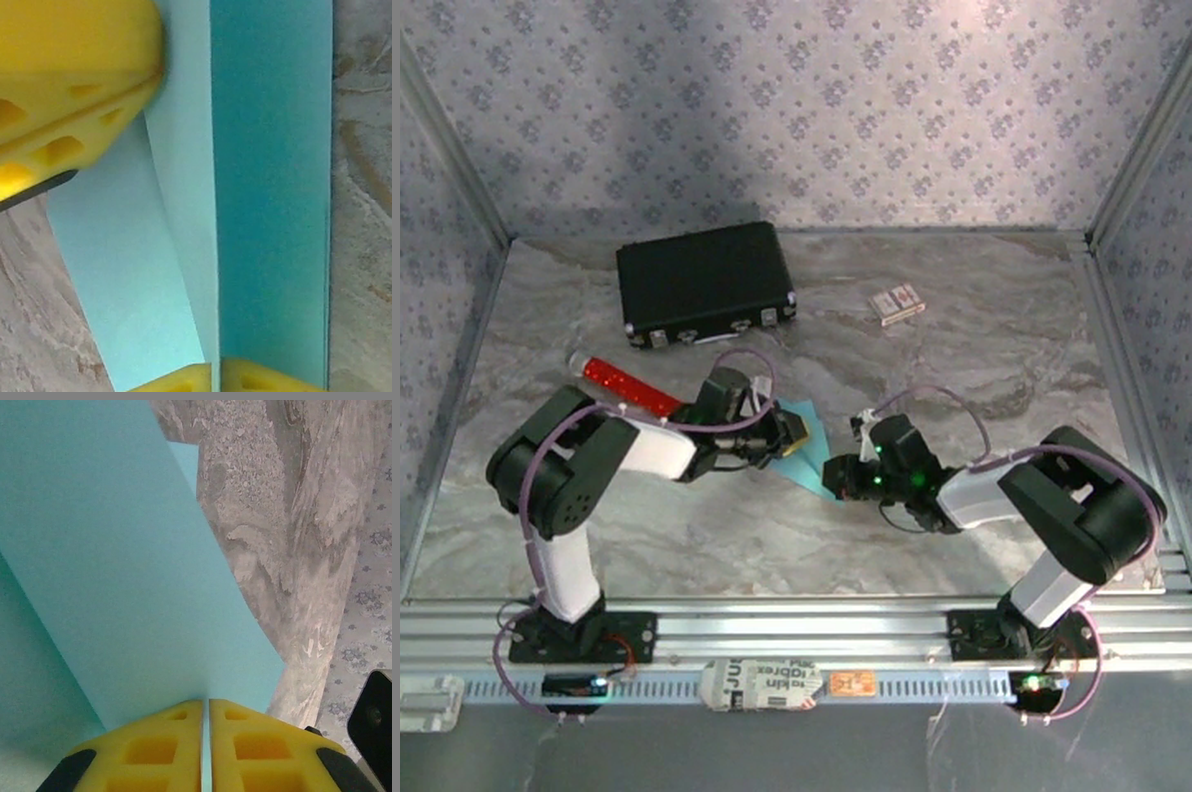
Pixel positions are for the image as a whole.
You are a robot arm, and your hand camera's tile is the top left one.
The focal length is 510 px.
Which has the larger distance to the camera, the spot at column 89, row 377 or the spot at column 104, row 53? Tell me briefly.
I'd go with the spot at column 89, row 377.
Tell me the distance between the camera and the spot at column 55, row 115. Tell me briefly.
Roughly 3.4 inches from the viewpoint.
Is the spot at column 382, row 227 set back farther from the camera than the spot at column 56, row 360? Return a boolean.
False
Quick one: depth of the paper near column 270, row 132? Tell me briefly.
Maybe 3.9 inches.
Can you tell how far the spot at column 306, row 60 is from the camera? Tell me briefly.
I'd estimate 3.8 inches.
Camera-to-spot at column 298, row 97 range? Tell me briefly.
3.8 inches.
